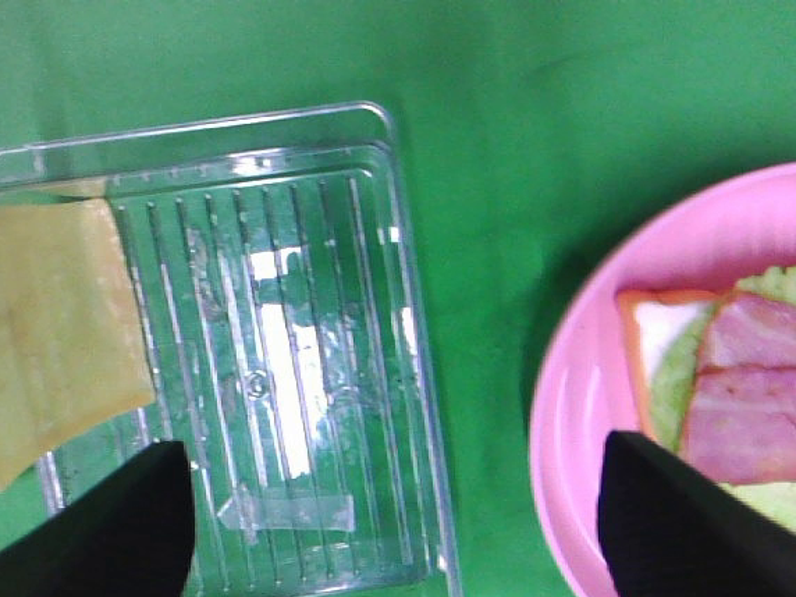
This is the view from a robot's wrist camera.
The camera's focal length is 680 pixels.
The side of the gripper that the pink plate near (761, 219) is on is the right.
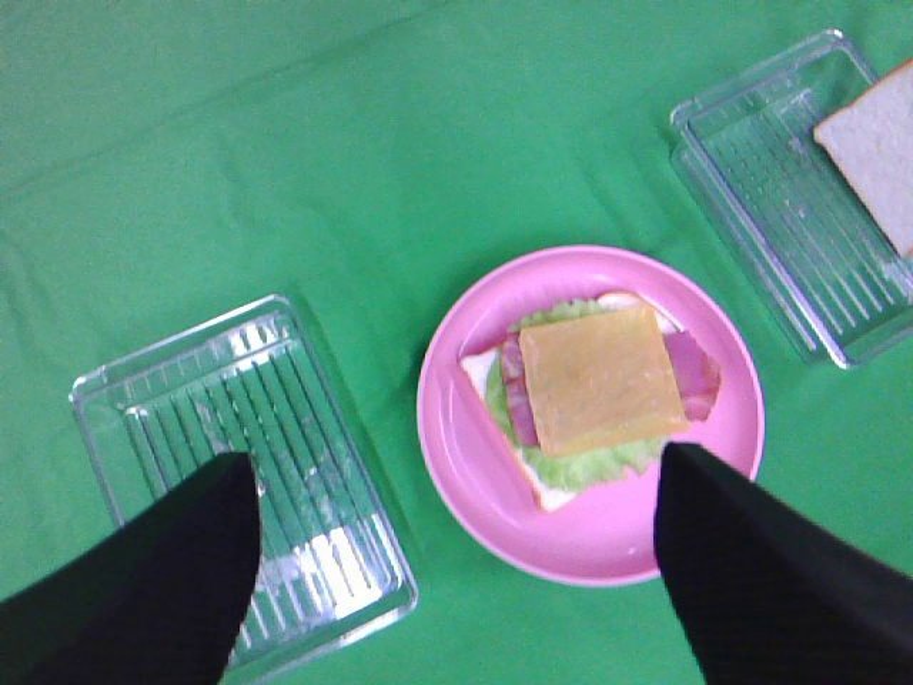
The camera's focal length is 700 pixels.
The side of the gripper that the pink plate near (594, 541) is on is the right.
